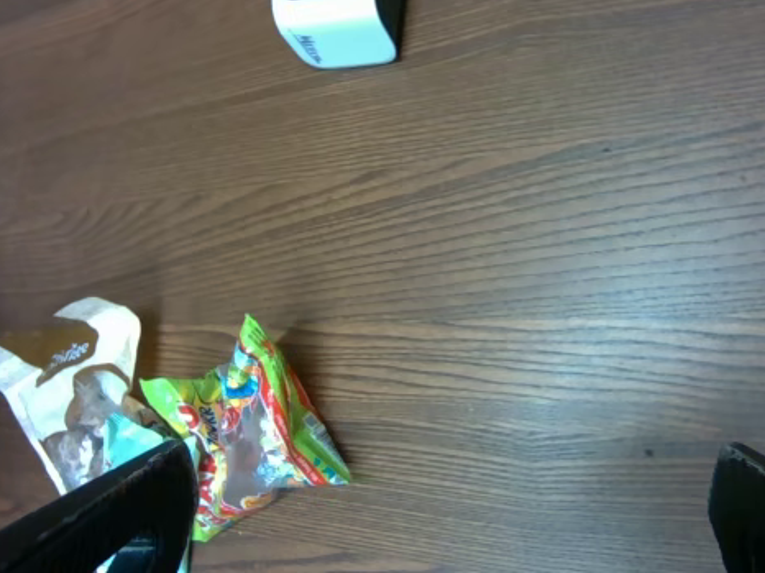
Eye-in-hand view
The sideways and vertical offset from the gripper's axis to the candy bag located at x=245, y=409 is 14.5 cm left and 17.0 cm down.
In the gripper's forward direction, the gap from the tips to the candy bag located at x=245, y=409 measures 22.7 cm.
